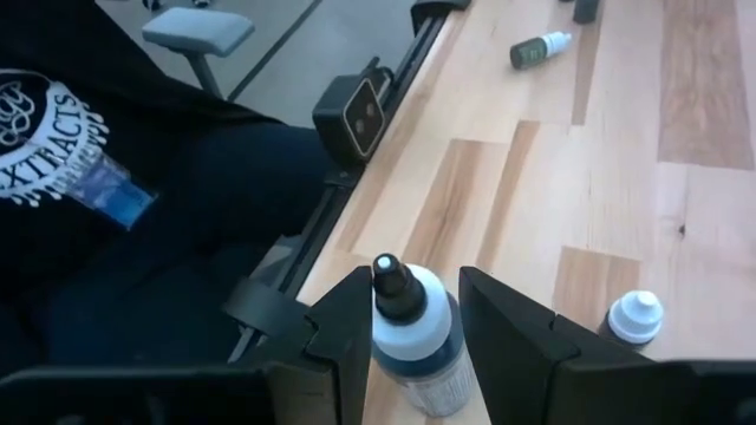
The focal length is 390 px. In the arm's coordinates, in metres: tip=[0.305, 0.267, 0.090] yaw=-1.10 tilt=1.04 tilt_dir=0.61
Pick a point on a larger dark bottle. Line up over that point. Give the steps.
Larger dark bottle: pixel (412, 337)
Going straight down, the gripper lands at: (416, 280)
Gap right in the picture ≈ -0.004 m
Gap up in the picture ≈ -0.012 m
Picture right, in the arm's axes = (cos(yaw), sin(yaw)) = (cos(-1.10), sin(-1.10)) = (0.454, -0.891)
Picture up, in the arm's axes = (-sin(yaw), cos(yaw)) = (0.891, 0.454)
Move = gap right · picture right + gap up · picture up = -0.004 · (0.454, -0.891) + (-0.012) · (0.891, 0.454) = (-0.013, -0.002) m
Target = tip + move = (0.305, 0.267) + (-0.013, -0.002) = (0.292, 0.265) m
Length of the move = √((-0.013)² + (-0.002)²) = 0.013 m
Lined up already (within 0.02 m)? 0.013 < 0.02, so yes
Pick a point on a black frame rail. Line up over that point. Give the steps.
Black frame rail: pixel (409, 73)
Going straight down, the gripper lands at: (416, 280)
Gap right in the picture ≈ -0.006 m
Gap up in the picture ≈ 0.264 m
Picture right, in the arm's axes = (cos(yaw), sin(yaw)) = (cos(-1.10), sin(-1.10)) = (0.454, -0.891)
Picture up, in the arm's axes = (-sin(yaw), cos(yaw)) = (0.891, 0.454)
Move = gap right · picture right + gap up · picture up = -0.006 · (0.454, -0.891) + 0.264 · (0.891, 0.454) = (0.233, 0.125) m
Target = tip + move = (0.305, 0.267) + (0.233, 0.125) = (0.538, 0.392) m
Length of the move = √(0.233² + 0.125²) = 0.264 m
Lined up already (within 0.02 m)? 0.264 ≥ 0.02, so no
